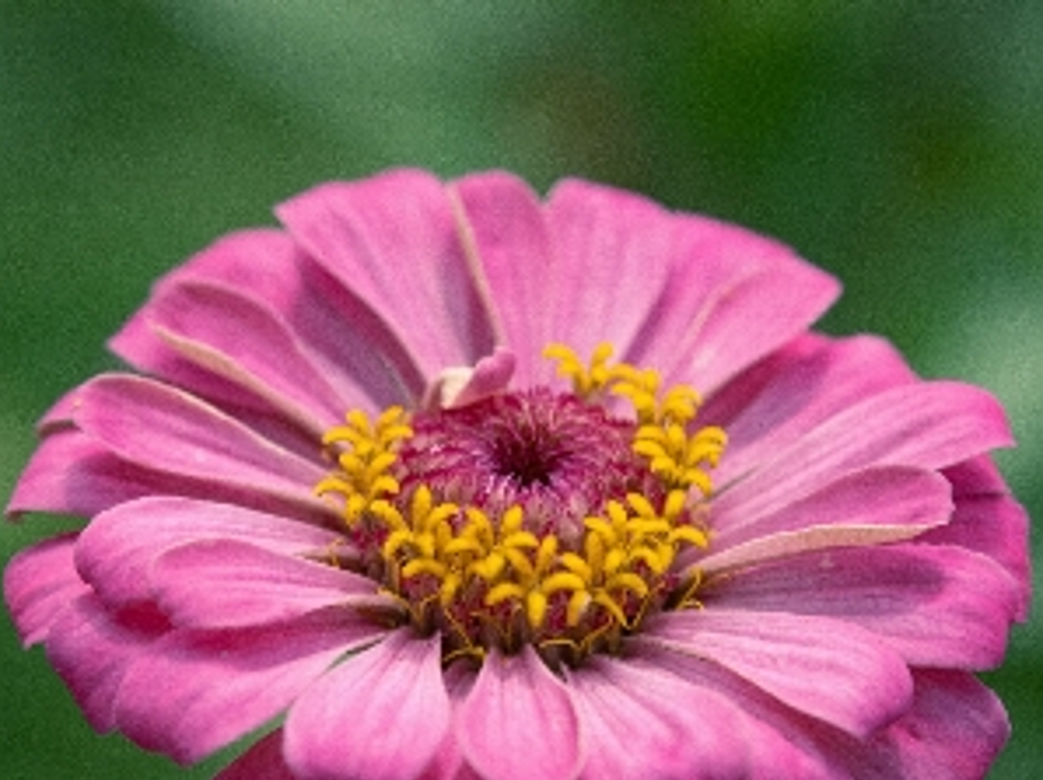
| estimated 3D distance, the point at [869, 746] to the pink flower near [519, 550] | 0.03 m |
| depth of the pink flower near [519, 550] | 0.21 m |
| measured distance the point at [460, 456] to the pink petal near [890, 599] | 0.03 m |
| the pink petal near [890, 599] distance from viewpoint | 0.21 m |
| the point at [547, 662] depth (from camera) | 0.21 m |
| the point at [869, 746] distance from viewpoint | 0.20 m |
